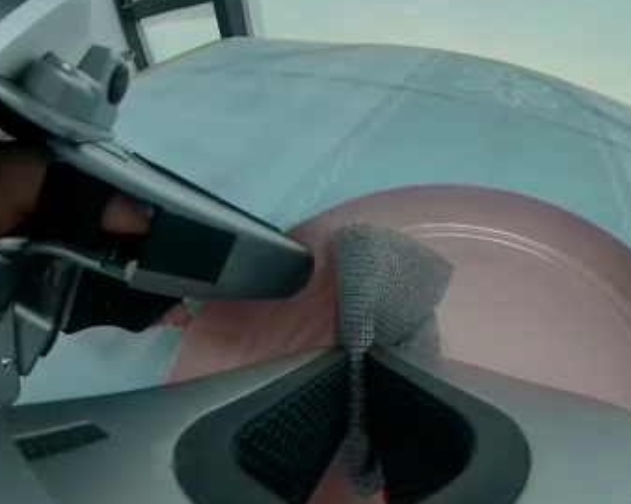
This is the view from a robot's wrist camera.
### I want to know how far the small grey knitted cloth is from the camera. Give it in cm. Leave out the unit.
11.7

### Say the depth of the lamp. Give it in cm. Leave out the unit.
Can't see any lamp.

